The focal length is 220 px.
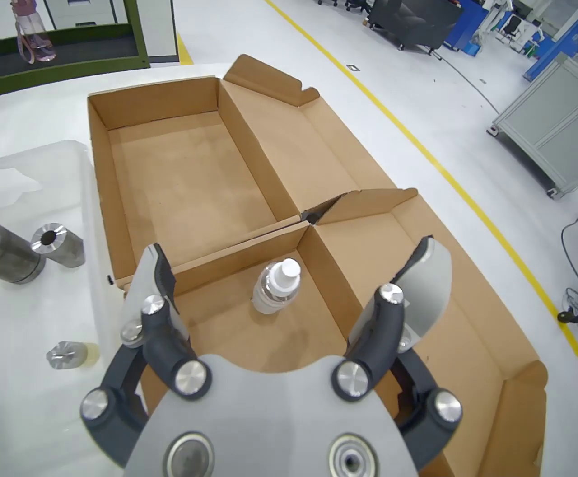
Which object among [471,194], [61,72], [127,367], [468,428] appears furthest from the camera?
[471,194]

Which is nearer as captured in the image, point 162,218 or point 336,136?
point 162,218

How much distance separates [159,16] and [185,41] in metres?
0.39

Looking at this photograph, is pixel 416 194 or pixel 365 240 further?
pixel 416 194

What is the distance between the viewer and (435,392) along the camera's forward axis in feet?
0.22

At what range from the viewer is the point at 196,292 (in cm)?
27.6

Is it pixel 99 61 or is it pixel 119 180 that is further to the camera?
pixel 99 61

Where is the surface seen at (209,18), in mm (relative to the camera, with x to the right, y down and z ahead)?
(-736, -2140, 2013)

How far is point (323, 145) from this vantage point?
457mm

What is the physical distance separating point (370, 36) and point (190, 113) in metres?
3.56

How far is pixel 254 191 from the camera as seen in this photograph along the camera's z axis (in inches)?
14.19

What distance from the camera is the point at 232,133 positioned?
39.8 centimetres

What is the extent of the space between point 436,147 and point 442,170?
284 mm

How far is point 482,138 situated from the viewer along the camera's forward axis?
2.00 m

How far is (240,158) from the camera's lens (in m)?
0.39

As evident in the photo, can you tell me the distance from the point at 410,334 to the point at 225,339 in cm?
22.9

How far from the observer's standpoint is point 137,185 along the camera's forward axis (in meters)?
0.33

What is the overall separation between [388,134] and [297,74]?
907mm

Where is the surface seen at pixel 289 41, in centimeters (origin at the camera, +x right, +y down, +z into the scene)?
(6.4, -191.3, 207.0)

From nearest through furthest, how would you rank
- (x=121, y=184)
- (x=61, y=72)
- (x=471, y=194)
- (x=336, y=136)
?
(x=121, y=184), (x=336, y=136), (x=61, y=72), (x=471, y=194)

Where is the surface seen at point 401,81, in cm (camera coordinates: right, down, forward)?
(125.8, -159.5, 217.8)

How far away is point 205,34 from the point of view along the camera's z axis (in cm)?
182.1

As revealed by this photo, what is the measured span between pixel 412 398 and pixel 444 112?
2.85m
